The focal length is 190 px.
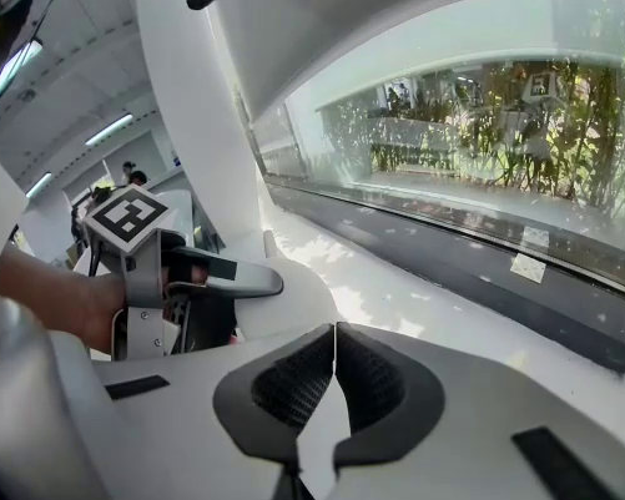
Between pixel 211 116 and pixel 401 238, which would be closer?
pixel 401 238

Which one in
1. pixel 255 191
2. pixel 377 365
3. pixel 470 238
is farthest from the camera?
pixel 255 191

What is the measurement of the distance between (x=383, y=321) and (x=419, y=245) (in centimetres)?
12.7

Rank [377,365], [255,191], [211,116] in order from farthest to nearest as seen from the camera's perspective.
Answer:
1. [255,191]
2. [211,116]
3. [377,365]

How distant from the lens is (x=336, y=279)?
0.337 m

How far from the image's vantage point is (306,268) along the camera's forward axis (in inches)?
9.05

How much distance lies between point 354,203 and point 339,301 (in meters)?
0.260

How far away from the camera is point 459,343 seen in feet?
0.574

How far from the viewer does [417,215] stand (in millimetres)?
322

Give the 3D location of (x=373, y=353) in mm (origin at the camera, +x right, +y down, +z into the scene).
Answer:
(25, 45, 75)

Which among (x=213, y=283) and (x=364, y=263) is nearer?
(x=213, y=283)

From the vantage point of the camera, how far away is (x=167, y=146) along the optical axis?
4.110ft

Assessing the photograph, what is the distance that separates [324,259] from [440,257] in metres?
0.225

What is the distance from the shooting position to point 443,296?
231mm

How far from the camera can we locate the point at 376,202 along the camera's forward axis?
1.357 feet

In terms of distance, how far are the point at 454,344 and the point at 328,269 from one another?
0.243m

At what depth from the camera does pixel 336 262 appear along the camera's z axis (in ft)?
1.234

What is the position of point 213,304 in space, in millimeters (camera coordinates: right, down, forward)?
(-100, 56, 181)

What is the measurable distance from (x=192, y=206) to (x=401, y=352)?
859 millimetres

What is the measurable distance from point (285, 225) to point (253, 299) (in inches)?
17.29

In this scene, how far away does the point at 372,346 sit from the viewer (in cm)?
7.9

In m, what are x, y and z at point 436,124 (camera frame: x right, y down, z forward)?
(0.226, -0.231, 0.259)

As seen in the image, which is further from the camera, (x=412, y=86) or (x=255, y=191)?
(x=255, y=191)
